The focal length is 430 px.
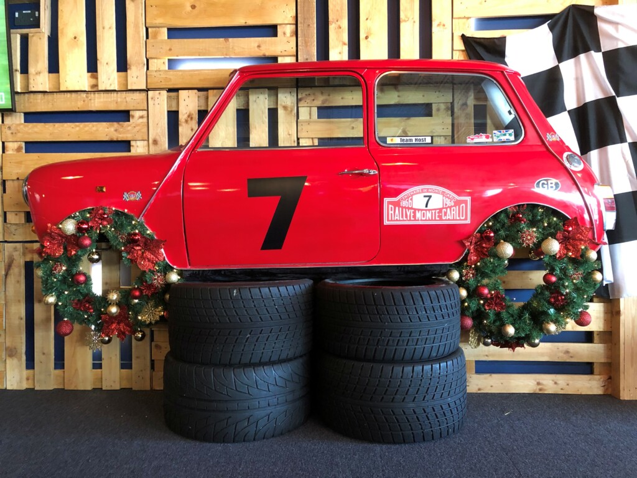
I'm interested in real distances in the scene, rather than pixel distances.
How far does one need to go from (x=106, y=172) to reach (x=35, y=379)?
5.15 ft

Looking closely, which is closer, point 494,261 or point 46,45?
point 494,261

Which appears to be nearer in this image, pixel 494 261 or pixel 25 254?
pixel 494 261

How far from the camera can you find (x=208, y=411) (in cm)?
197

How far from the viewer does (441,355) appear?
2037 mm

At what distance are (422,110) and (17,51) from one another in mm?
2785

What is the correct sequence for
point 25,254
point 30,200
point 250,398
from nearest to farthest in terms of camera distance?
1. point 250,398
2. point 30,200
3. point 25,254

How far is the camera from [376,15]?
113 inches

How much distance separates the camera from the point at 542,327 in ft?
7.63

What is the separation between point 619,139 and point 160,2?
3105 mm

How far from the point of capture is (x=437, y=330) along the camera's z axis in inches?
79.0

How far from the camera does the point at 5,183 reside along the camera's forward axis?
116 inches

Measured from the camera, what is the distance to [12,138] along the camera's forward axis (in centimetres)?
296

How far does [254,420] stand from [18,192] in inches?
90.4

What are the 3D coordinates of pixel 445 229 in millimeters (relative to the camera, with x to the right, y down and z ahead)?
(664, -47, 2258)

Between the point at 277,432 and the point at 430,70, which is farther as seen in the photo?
the point at 430,70

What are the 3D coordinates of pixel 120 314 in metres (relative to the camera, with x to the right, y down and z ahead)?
(-1.09, 0.42, 2.38)

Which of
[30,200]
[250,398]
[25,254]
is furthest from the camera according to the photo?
[25,254]

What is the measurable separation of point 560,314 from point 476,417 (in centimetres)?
71

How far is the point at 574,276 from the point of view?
89.3 inches

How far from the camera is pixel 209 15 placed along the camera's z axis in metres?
2.90

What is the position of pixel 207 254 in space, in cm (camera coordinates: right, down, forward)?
(-59, 8, 228)

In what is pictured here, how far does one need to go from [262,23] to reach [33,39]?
5.22 ft
